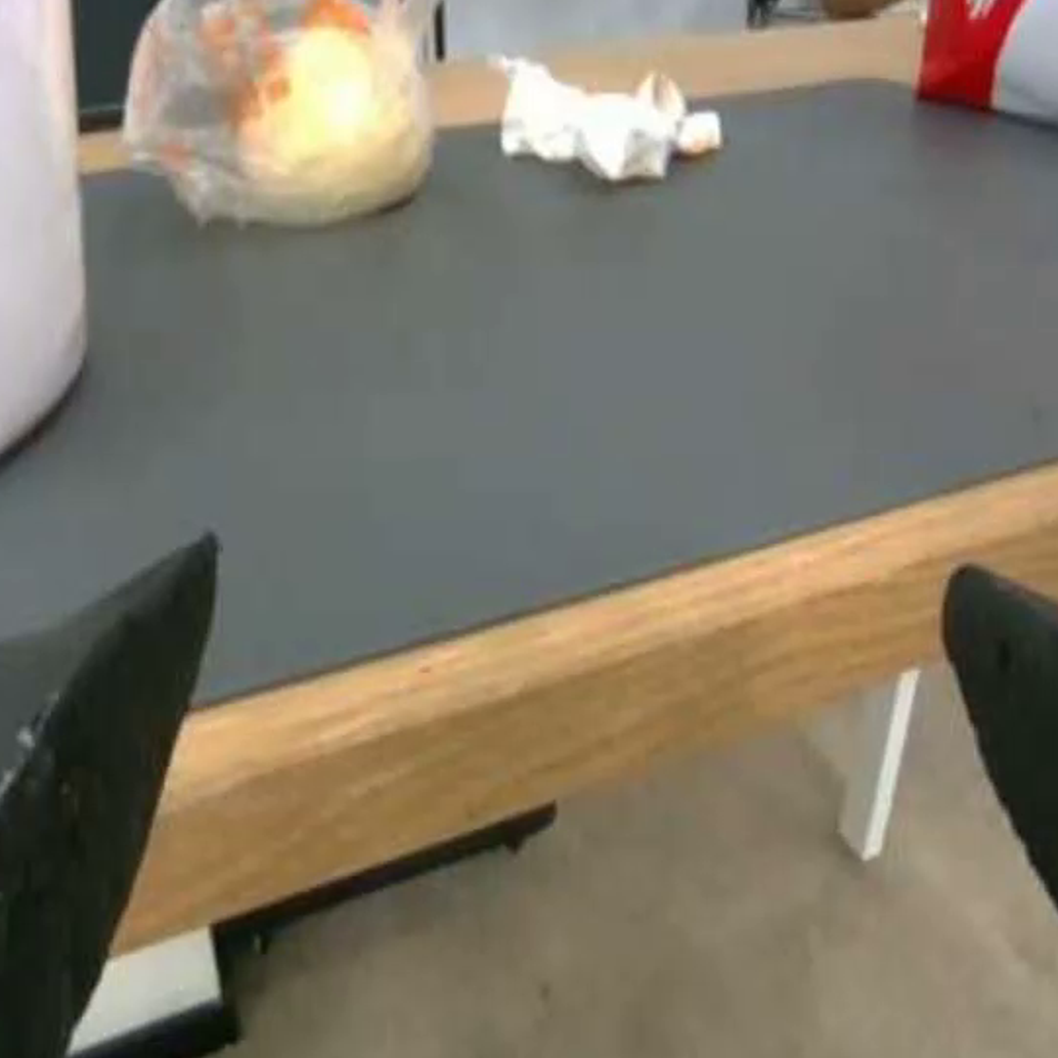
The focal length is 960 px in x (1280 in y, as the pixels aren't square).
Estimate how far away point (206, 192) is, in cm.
36.4
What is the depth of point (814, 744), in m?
1.461
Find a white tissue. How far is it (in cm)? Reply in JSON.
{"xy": [624, 137], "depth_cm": 41.6}
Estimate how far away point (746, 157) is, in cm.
46.0
